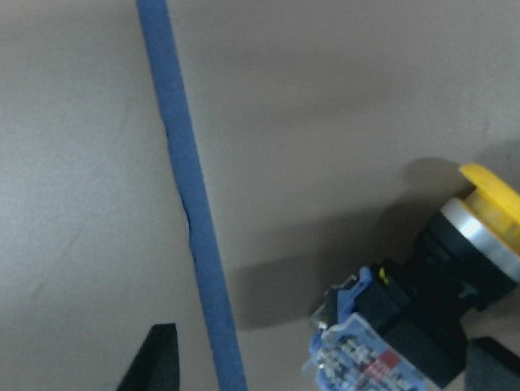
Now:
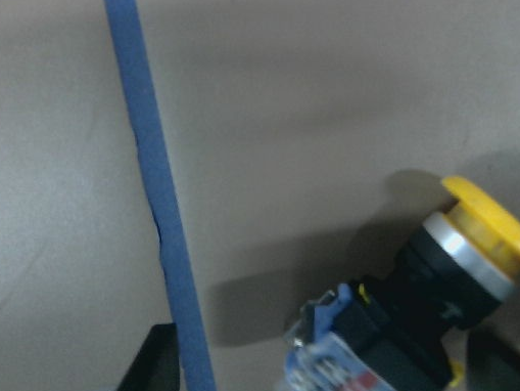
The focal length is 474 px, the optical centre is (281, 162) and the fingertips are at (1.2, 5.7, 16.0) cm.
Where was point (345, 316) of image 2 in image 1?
[366, 298]
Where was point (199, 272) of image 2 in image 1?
[227, 257]
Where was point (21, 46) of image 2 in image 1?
[57, 42]
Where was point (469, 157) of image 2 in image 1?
[488, 146]
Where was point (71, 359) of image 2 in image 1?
[104, 341]
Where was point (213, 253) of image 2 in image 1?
[239, 238]
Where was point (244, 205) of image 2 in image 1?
[270, 192]
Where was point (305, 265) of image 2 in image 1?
[329, 248]
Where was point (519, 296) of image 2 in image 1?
out of view
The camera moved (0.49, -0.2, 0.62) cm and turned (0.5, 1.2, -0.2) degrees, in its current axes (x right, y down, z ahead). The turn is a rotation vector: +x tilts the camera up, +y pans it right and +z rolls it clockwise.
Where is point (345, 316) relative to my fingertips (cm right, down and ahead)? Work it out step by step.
In image 1: (366, 298)
Lens distortion: small
With the camera's turn undone = (366, 298) rotated by (-0.5, -1.2, 0.2) degrees = (356, 302)
Parallax in y = 302 − 316 = -14 px
Pixels from centre = 302 − 162 = 140 px
Depth = (focal length × move down − pixels from centre × move ahead) / parallax = (474 × (-0.2) − 140 × 0.62) / (-14) = (-94.8 − 86.8) / (-14) = -181.6 / (-14) = 13.0 cm
Right of the camera = (x − centre x) × depth / focal length = (345 − 281) × 13.0 / 474 = 1.8 cm
Down from the camera = (y − centre y) × depth / focal length = (316 − 162) × 13.0 / 474 = 4.2 cm
Offset = (right, down, depth) − fingertips = (1.8, 4.2, 13.0) − (1.2, 5.7, 16.0) = (0.6, -1.5, -3.0) cm
Between the fingers? no
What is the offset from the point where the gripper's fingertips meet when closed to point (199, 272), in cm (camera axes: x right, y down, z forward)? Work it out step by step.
In image 1: (227, 257)
Lens distortion: small
With the camera's turn undone = (227, 257) rotated by (-0.5, -1.2, 0.2) degrees = (216, 261)
Parallax in x = 216 − 199 = 17 px
Pixels from centre = 216 − 281 = -65 px
Depth = (focal length × move right − pixels from centre × move ahead) / parallax = (474 × 0.49 − (-65) × 0.62) / 17 = (232.26 − (-40.3)) / 17 = 272.56 / 17 = 16.0 cm
Right of the camera = (x − centre x) × depth / focal length = (199 − 281) × 16.0 / 474 = -2.8 cm
Down from the camera = (y − centre y) × depth / focal length = (272 − 162) × 16.0 / 474 = 3.7 cm
Offset = (right, down, depth) − fingertips = (-2.8, 3.7, 16.0) − (1.2, 5.7, 16.0) = (-4.0, -2.0, 0.0) cm
Between the fingers? no
